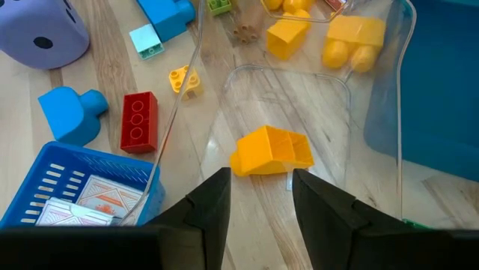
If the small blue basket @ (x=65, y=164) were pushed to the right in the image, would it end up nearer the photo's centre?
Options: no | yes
yes
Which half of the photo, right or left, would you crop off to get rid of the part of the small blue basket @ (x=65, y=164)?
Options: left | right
left
